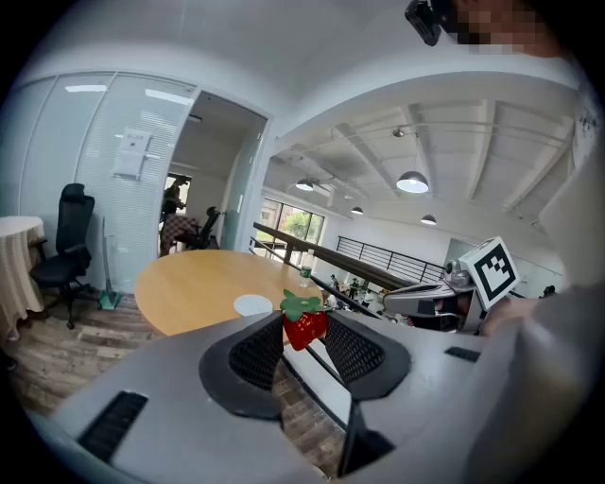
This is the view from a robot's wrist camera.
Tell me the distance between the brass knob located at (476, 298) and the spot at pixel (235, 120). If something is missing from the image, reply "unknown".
unknown
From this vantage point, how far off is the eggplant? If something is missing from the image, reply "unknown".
unknown
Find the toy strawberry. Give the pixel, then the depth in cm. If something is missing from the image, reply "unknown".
(304, 325), 10cm
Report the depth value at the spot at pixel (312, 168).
478cm.
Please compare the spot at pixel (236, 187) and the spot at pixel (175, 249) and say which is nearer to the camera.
The spot at pixel (236, 187).
